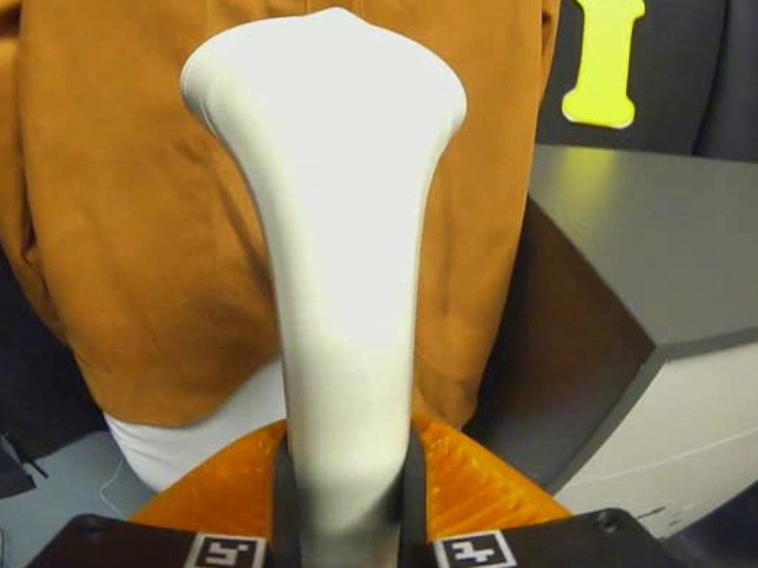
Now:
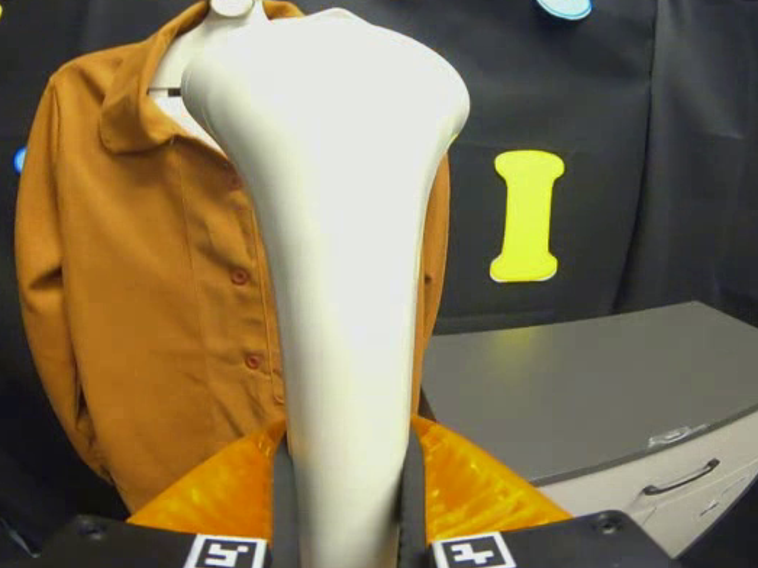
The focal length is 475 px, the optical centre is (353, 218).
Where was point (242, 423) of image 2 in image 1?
[261, 246]
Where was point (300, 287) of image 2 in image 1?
moved
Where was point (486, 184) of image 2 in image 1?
[563, 8]
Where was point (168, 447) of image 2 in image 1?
[149, 284]
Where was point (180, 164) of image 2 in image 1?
out of view
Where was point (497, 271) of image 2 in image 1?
[570, 108]
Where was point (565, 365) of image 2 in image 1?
[695, 200]
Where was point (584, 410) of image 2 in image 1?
[741, 250]
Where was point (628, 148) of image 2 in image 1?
[708, 13]
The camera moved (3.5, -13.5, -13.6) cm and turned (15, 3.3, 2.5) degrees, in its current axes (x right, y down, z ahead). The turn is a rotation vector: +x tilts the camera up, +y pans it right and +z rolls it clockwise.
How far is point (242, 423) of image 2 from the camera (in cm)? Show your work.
In image 1: (261, 246)
Lens distortion: too large to triangulate
Depth ≈ 43.9 cm
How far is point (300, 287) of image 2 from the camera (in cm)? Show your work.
In image 1: it moved, so can't triangulate
Depth ≈ 10.6 cm
